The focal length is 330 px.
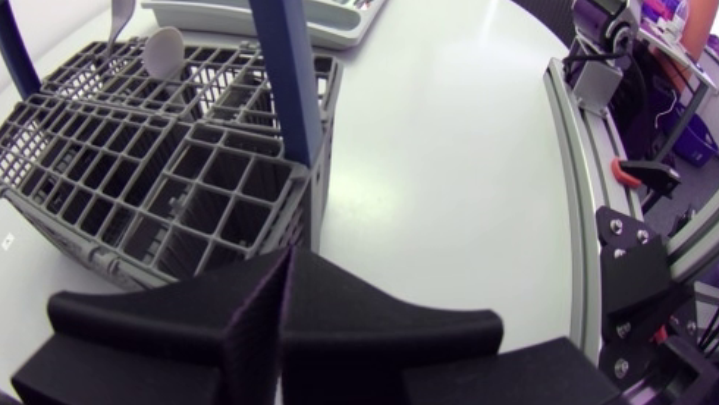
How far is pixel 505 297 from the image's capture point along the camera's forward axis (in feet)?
0.774

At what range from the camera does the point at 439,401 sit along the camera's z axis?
0.037 m

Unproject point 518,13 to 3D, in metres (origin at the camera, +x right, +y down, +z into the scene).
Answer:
(0.367, -0.394, 0.585)

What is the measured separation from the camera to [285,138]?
120 mm

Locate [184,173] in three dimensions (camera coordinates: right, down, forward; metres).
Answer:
(-0.072, -0.011, 0.124)

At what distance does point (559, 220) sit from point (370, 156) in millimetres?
197

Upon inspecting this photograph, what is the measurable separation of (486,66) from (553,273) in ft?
0.993

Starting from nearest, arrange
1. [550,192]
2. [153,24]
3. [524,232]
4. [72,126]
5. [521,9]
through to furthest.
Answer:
[72,126] < [524,232] < [550,192] < [153,24] < [521,9]

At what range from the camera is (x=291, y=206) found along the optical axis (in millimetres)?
119

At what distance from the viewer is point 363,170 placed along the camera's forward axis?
0.290 m

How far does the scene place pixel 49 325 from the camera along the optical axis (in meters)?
0.166

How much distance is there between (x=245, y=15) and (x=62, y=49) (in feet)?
1.357

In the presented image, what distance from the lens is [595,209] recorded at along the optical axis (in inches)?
9.54

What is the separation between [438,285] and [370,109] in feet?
0.633

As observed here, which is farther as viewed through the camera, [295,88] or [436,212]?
[436,212]

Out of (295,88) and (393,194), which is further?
(393,194)

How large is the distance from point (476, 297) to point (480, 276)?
0.71 inches

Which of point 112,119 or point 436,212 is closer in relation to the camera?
point 112,119

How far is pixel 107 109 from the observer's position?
0.134 meters

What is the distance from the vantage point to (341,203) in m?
0.268

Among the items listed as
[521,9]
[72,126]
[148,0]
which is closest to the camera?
[72,126]

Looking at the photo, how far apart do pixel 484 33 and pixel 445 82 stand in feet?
0.690

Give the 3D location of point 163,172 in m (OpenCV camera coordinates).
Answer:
(-0.076, -0.011, 0.114)
